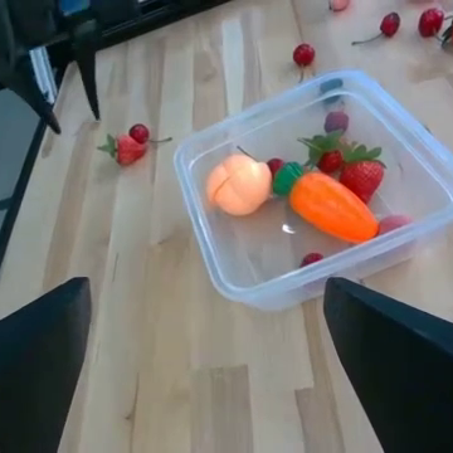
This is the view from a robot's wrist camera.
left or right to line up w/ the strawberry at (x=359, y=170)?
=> Right
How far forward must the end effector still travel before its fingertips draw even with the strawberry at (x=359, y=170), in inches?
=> 8.5 in
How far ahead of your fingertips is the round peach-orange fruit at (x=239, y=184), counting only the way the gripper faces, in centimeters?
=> 23.1 cm
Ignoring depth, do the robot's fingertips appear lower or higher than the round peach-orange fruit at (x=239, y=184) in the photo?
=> Lower
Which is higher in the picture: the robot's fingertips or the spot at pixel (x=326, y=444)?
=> The robot's fingertips
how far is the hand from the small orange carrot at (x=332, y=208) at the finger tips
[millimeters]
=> 217 mm
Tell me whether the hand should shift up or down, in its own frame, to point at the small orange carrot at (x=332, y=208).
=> Down
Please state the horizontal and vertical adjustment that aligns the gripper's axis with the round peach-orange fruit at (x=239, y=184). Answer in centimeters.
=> 3.7 cm to the right, 3.0 cm down
